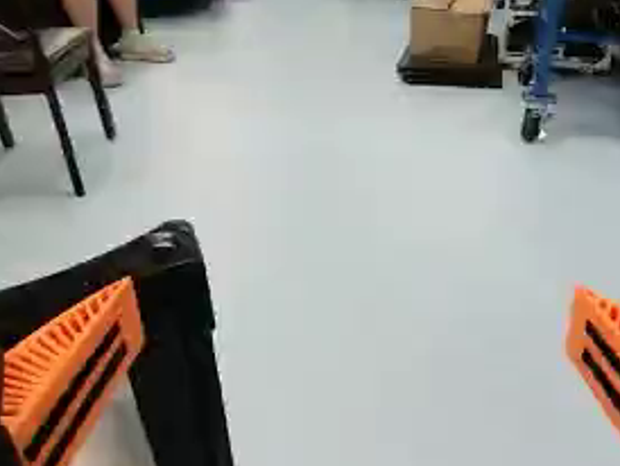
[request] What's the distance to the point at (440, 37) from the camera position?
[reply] 106.1 in
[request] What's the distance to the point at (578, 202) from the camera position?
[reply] 66.7 in
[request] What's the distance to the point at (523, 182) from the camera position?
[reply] 71.6 in
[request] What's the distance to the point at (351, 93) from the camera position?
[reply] 101.1 in
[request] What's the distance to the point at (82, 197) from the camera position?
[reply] 74.0 in
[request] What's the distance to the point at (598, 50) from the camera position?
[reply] 108.0 in
